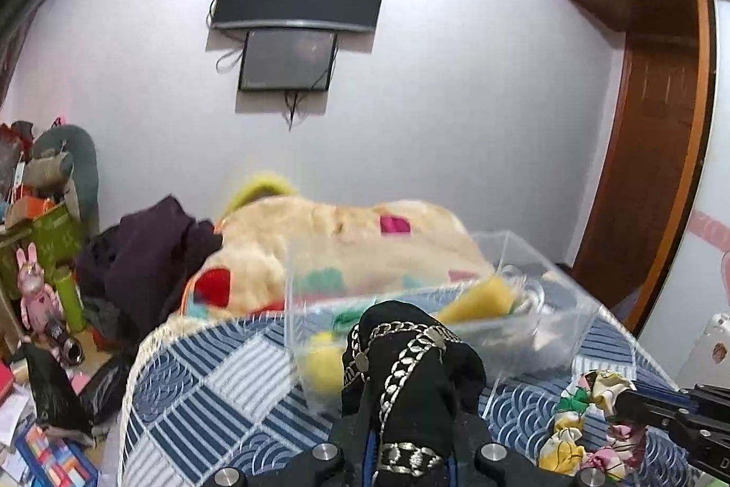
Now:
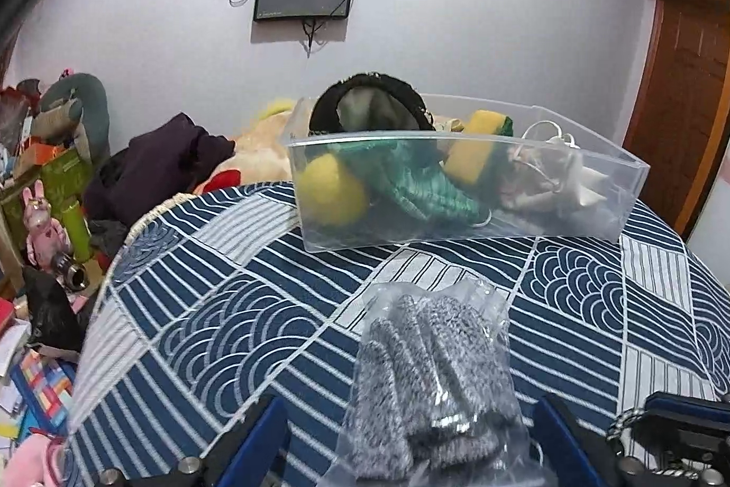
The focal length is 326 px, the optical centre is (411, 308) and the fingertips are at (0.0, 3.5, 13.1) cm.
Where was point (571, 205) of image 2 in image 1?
[527, 351]
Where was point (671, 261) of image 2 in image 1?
[619, 375]
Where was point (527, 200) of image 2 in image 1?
[490, 344]
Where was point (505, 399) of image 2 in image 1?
out of view
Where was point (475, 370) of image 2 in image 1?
out of view
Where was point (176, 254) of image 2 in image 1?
[195, 399]
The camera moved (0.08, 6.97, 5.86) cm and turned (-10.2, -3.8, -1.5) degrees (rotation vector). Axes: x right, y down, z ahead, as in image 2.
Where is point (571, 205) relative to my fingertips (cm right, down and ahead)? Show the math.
Match in image 1: (527, 351)
Lens distortion: too large to triangulate
Depth by eye ≈ 20.7 cm
Right of the camera ≈ 11.6 cm
Down from the camera ≈ -7.5 cm
Offset = (right, down, depth) − fingertips = (11.6, -7.5, 20.7) − (0.0, 3.5, 13.1) = (11.6, -11.0, 7.6) cm
If I closed now, would that point be between the fingertips? no
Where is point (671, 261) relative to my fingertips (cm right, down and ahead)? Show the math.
Match in image 1: (619, 375)
Lens distortion: too large to triangulate
Depth by eye ≈ 22.6 cm
Right of the camera ≈ 23.9 cm
Down from the camera ≈ -4.3 cm
Offset = (right, down, depth) − fingertips = (23.9, -4.3, 22.6) − (0.0, 3.5, 13.1) = (23.9, -7.8, 9.5) cm
If I closed now, would that point be between the fingertips? no
